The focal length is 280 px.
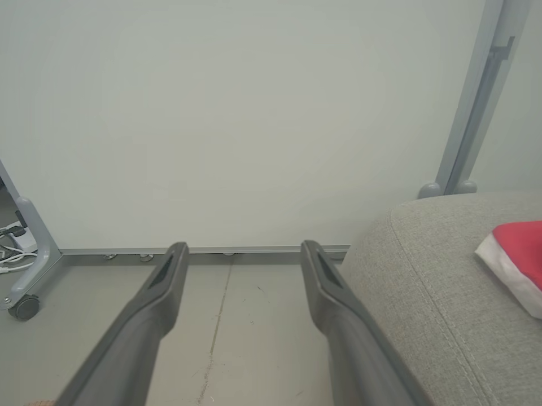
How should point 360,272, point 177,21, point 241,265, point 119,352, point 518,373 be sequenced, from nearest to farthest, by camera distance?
point 119,352, point 518,373, point 360,272, point 177,21, point 241,265

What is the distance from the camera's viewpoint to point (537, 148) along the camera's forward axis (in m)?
0.592

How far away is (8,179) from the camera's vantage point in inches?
23.39

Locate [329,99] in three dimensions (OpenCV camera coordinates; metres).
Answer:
(0.106, -0.189, 0.539)

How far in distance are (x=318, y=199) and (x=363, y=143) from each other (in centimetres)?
14.8

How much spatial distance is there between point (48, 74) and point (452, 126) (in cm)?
77.1

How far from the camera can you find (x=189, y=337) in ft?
1.829

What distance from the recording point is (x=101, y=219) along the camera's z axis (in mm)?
654

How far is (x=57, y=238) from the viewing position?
2.247ft

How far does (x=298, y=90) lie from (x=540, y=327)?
1.525 ft

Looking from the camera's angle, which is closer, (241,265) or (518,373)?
(518,373)

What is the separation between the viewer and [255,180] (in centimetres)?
61.4

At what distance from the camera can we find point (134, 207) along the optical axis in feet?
2.099

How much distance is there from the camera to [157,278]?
0.085m

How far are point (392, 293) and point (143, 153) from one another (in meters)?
0.529

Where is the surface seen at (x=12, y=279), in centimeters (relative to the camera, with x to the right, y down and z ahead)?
(-75.5, 22.2, 70.7)

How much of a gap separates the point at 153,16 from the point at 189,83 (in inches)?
4.50

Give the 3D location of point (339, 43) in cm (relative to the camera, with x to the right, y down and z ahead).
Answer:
(11.3, -26.5, 49.5)

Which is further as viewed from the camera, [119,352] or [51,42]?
[51,42]

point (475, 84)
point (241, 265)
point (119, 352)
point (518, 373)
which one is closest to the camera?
point (119, 352)

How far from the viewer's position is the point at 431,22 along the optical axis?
1.593 feet

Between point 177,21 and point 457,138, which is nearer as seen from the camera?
point 177,21

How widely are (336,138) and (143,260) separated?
2.014ft
